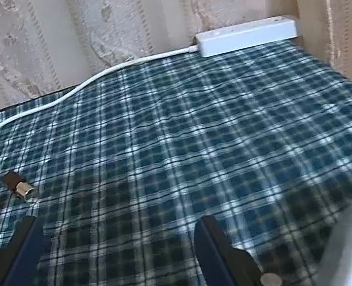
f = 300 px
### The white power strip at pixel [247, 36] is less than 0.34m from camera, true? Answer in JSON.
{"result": false}

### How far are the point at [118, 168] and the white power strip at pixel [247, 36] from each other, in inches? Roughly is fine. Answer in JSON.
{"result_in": 12}

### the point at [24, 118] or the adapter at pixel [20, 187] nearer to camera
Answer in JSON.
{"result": "adapter at pixel [20, 187]"}

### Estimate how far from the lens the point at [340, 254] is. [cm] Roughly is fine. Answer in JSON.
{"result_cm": 15}

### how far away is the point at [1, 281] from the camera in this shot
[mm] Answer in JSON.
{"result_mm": 68}

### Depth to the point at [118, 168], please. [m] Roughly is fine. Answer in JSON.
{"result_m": 0.31}

